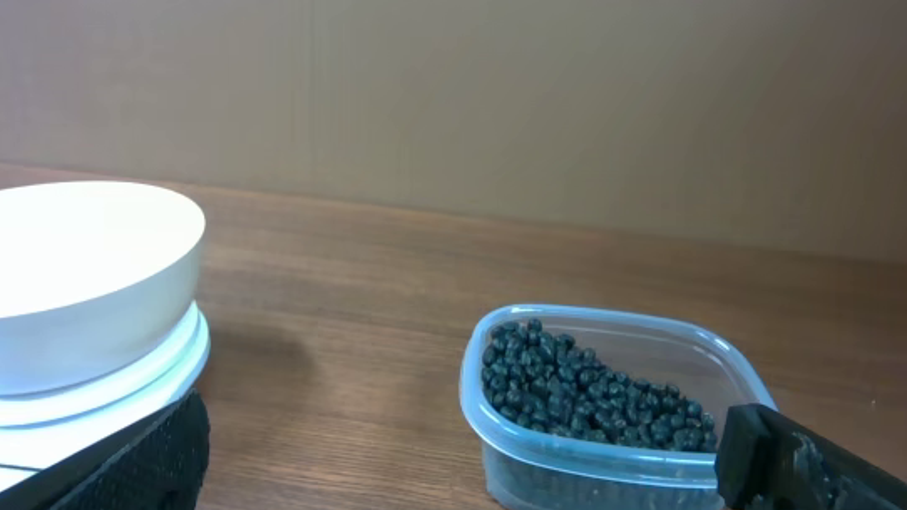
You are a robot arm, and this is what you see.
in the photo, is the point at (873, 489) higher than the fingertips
No.

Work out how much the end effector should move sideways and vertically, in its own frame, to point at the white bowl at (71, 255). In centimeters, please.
The gripper should go 27.8 cm to the left and 9.8 cm down.

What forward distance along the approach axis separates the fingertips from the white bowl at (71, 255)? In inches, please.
Something like 10.1 in.

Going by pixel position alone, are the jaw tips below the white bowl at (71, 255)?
Yes.

